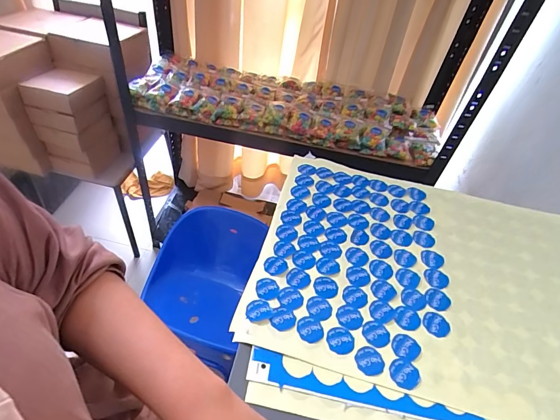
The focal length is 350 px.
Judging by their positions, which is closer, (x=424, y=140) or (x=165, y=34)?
(x=424, y=140)

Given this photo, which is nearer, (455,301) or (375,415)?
(375,415)

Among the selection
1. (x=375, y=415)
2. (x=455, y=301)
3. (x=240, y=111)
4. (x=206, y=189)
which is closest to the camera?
(x=375, y=415)

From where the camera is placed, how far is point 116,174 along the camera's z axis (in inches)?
50.97

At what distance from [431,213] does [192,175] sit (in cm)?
124.0

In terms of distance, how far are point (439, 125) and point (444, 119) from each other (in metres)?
0.023

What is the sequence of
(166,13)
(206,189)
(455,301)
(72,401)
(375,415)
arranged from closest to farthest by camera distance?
1. (72,401)
2. (375,415)
3. (455,301)
4. (166,13)
5. (206,189)

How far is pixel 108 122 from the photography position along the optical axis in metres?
1.196

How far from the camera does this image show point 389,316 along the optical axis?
398 millimetres

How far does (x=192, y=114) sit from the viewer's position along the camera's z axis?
3.290ft

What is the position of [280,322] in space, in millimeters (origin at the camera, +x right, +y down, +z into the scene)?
(-1, 120, 375)

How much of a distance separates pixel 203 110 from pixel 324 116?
34.4cm

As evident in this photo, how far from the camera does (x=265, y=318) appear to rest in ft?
1.233

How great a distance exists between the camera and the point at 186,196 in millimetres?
1572

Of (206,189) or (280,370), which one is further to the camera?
(206,189)

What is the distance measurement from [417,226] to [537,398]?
0.732ft

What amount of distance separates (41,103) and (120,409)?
39.53 inches

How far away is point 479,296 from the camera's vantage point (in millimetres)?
434

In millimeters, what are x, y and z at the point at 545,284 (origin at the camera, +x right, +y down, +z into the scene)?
(327, 92, 461)

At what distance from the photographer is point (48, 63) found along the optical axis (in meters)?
1.054

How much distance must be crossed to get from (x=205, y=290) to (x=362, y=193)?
2.435ft

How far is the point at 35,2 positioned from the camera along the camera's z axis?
4.066 feet

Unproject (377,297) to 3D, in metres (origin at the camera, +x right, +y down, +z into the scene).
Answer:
(0.111, 0.101, 0.415)
